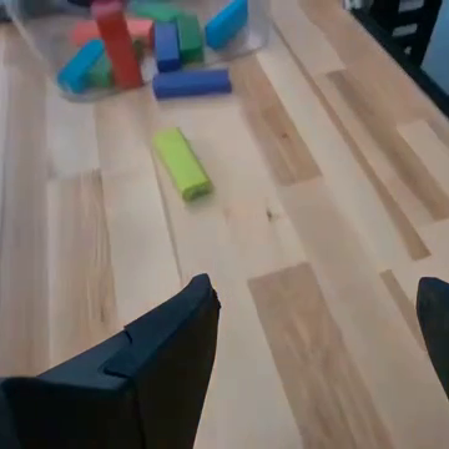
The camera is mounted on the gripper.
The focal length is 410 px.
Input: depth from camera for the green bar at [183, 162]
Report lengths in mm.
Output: 330 mm
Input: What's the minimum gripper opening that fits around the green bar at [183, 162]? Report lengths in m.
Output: 0.026 m
